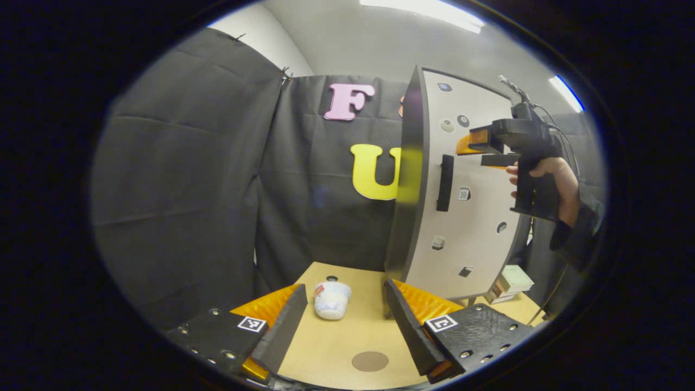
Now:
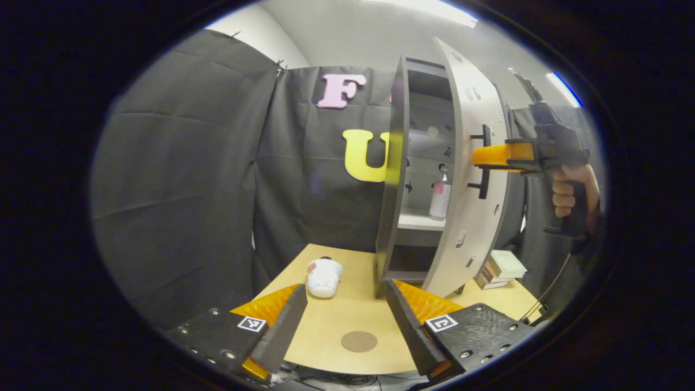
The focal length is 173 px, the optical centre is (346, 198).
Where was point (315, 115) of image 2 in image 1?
[321, 127]
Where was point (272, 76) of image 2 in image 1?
[277, 84]
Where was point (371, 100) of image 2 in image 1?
[380, 113]
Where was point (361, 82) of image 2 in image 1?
[369, 93]
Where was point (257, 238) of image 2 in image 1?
[260, 255]
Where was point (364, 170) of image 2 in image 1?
[373, 187]
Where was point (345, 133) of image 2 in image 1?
[353, 148]
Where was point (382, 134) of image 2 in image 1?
[392, 150]
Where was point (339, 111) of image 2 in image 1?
[347, 123]
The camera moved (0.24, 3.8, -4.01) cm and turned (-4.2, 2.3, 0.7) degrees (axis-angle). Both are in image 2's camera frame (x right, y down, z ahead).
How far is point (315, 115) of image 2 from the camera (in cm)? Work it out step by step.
In image 1: (321, 127)
Lens distortion: too large to triangulate
Depth ≈ 76.0 cm
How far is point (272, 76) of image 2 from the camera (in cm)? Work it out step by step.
In image 1: (277, 84)
Lens distortion: too large to triangulate
Depth ≈ 72.4 cm
